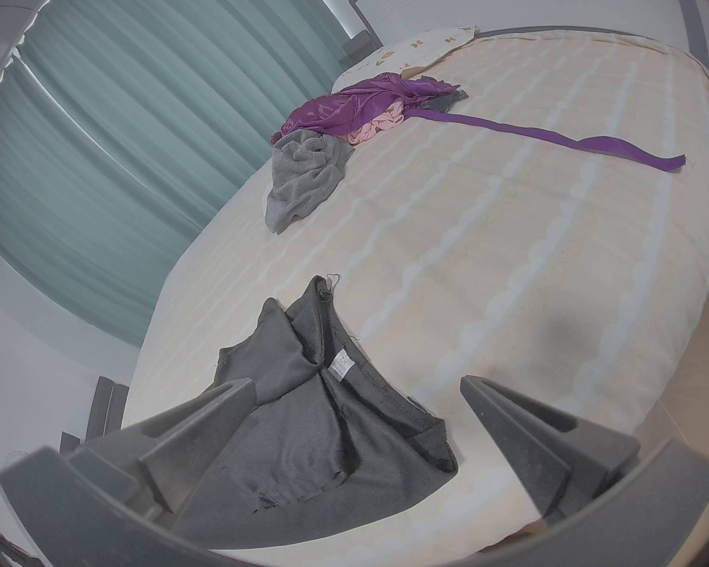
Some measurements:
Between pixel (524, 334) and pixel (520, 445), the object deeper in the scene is pixel (524, 334).
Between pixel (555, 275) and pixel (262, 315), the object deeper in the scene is pixel (262, 315).
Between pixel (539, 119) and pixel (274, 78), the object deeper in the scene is pixel (274, 78).
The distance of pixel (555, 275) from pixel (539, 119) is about 0.236 m.
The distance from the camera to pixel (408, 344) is 0.176 m.
